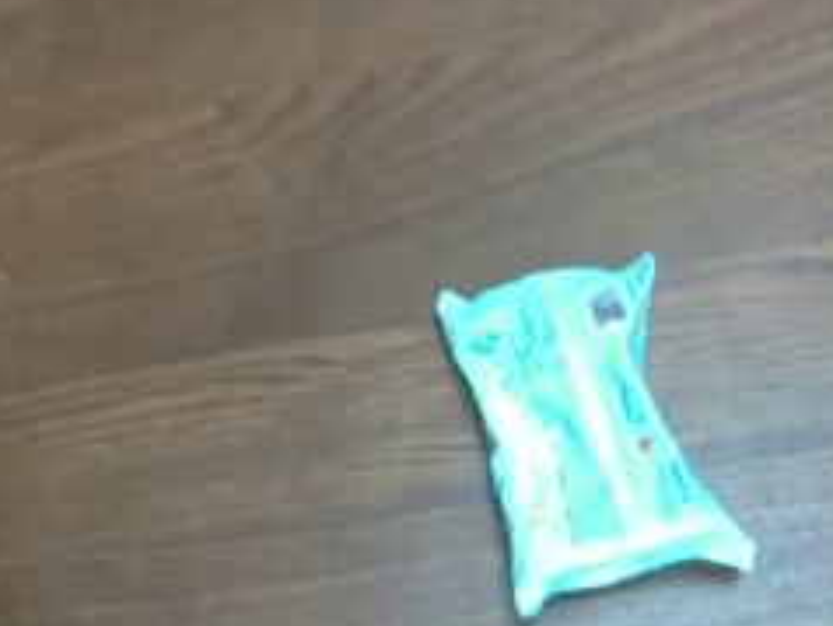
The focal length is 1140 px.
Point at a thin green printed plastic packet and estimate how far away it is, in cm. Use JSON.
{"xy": [610, 512], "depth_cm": 39.1}
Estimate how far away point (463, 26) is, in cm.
50.1
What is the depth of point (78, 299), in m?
0.485
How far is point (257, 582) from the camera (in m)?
0.431
